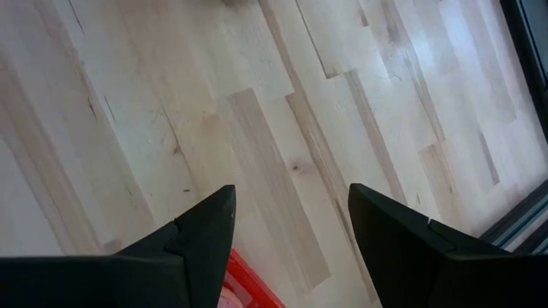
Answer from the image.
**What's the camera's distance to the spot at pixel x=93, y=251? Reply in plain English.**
The spot at pixel x=93, y=251 is at a depth of 22.6 cm.

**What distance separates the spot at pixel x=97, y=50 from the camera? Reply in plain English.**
The distance from the camera to the spot at pixel x=97, y=50 is 23.6 cm.

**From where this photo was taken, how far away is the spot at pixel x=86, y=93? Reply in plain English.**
The camera sees the spot at pixel x=86, y=93 at a depth of 23.2 cm.

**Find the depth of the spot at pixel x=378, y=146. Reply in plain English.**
From the viewpoint of this photo, the spot at pixel x=378, y=146 is 33.4 cm away.

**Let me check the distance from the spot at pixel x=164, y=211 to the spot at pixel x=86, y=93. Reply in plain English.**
Measured in 3D, the distance from the spot at pixel x=164, y=211 to the spot at pixel x=86, y=93 is 11.9 cm.

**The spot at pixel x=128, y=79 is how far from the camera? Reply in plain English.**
The distance from the camera to the spot at pixel x=128, y=79 is 24.4 cm.

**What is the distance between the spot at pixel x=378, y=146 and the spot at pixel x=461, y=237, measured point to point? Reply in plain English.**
Between the spot at pixel x=378, y=146 and the spot at pixel x=461, y=237, the distance is 28.3 cm.

